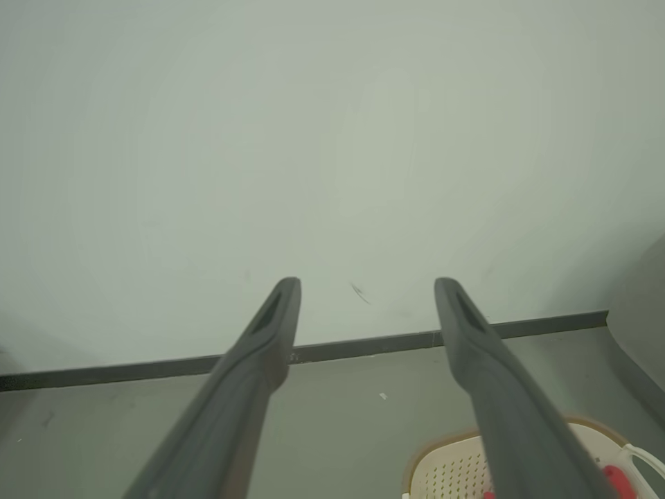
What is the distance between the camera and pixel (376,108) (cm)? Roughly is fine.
approx. 48 centimetres
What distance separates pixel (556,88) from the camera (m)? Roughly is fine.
approx. 0.46 metres
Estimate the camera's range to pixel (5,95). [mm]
approx. 466 millimetres
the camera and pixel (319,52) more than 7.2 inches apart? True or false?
true
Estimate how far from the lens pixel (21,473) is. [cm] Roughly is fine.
approx. 54 centimetres
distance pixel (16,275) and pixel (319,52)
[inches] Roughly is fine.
approx. 24 inches
